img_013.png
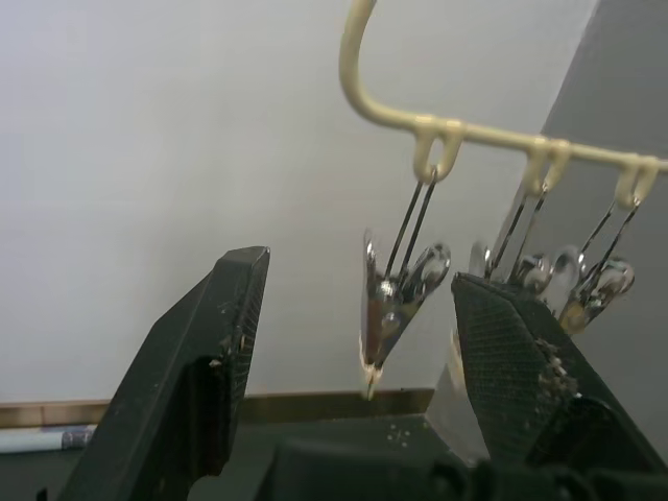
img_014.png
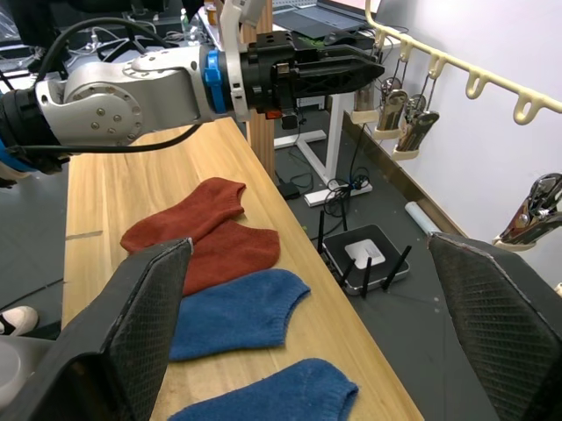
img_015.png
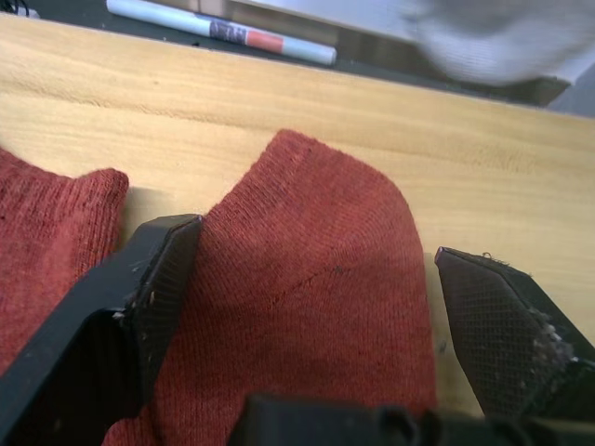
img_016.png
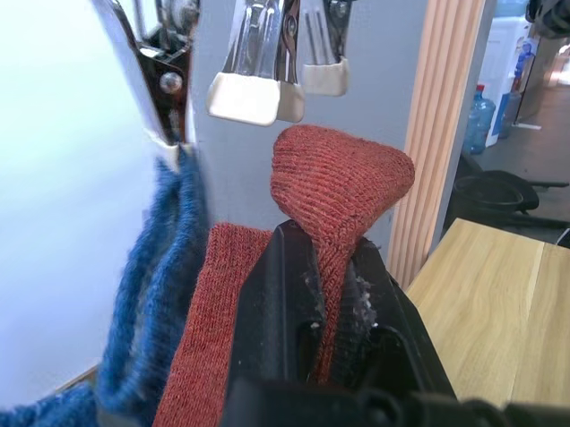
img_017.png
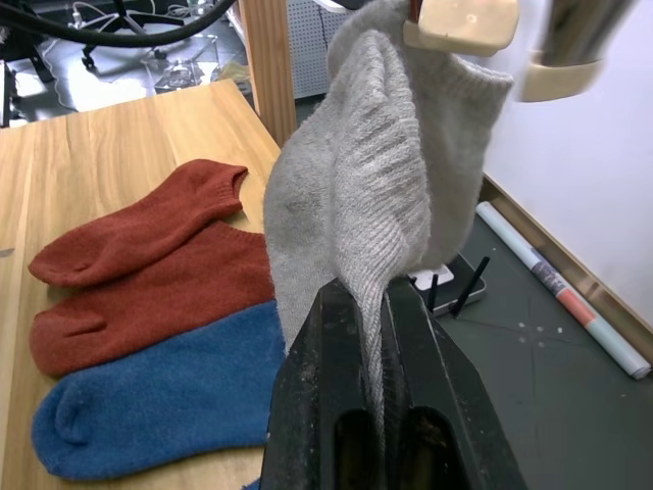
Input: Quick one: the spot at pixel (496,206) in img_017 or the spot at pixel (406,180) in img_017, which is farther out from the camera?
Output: spot at pixel (496,206) in img_017
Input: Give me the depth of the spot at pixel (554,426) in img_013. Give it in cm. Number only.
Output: 6
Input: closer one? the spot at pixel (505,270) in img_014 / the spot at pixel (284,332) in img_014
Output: spot at pixel (505,270) in img_014
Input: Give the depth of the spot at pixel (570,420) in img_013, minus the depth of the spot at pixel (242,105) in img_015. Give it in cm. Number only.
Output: -7
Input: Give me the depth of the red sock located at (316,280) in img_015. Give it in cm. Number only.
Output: 10
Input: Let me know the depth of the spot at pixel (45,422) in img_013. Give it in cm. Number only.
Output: 87
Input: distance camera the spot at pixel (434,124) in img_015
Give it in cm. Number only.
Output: 14
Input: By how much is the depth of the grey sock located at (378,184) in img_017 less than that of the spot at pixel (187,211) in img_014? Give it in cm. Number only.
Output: 39
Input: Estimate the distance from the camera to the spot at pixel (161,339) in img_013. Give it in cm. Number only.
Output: 7
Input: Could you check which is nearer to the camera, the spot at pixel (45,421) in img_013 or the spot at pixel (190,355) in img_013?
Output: spot at pixel (190,355) in img_013
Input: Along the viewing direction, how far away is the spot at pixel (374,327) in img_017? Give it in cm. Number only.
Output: 7
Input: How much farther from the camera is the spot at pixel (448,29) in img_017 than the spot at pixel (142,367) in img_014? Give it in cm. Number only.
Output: 4
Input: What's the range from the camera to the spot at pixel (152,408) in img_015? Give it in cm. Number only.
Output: 8
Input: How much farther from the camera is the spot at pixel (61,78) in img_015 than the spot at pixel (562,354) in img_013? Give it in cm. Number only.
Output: 6
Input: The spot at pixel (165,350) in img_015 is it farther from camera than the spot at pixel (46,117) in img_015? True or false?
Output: False.
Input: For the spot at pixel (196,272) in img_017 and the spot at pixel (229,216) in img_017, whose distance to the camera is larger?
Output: spot at pixel (229,216) in img_017
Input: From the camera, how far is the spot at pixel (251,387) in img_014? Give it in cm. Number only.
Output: 32
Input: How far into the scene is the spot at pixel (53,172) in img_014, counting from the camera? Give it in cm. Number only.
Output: 29
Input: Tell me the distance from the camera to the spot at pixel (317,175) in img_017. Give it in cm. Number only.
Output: 11
